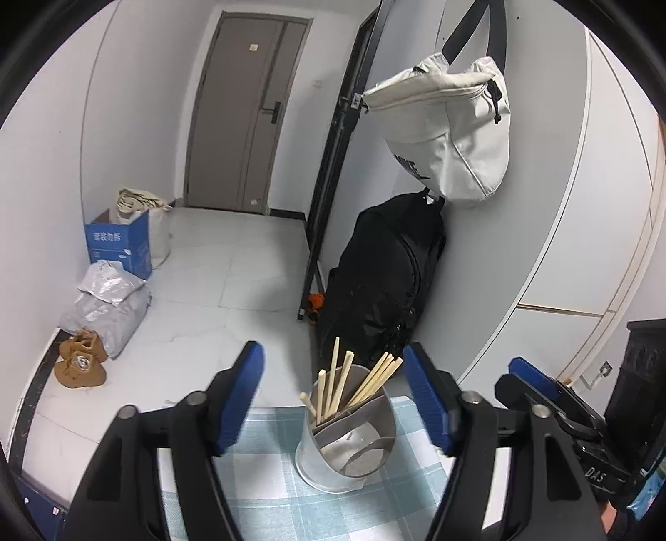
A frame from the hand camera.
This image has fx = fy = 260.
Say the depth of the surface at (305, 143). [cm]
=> About 205.1 cm.
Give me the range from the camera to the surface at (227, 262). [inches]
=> About 59.3 in.
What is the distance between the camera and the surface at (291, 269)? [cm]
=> About 163.7 cm.
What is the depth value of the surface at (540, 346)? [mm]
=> About 440 mm.
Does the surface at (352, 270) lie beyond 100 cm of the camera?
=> No.
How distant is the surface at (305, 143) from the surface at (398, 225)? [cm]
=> About 200.2 cm.
